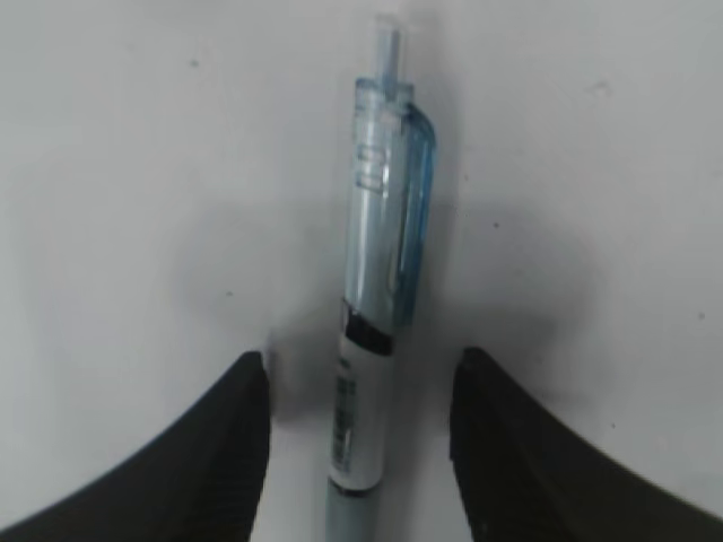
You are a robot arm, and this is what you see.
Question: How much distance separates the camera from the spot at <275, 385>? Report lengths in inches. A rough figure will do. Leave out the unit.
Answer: 5

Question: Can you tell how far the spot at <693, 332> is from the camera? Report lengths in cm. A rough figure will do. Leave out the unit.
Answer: 11

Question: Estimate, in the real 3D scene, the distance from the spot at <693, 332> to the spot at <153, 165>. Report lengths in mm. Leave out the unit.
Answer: 115

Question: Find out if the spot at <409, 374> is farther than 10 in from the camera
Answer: No.

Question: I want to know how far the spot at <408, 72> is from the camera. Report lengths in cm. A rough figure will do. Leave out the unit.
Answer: 10

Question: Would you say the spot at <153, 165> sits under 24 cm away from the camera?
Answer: Yes.

